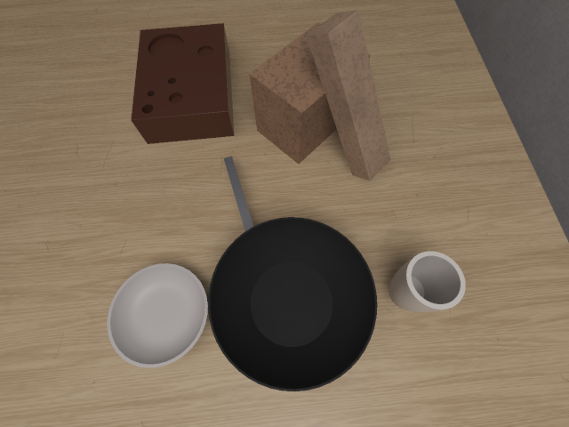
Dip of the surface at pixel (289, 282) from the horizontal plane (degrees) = 0
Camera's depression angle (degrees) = 67
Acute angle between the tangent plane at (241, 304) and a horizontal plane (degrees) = 48
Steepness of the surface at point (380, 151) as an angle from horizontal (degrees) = 58
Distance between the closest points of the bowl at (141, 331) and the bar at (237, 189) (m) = 0.066
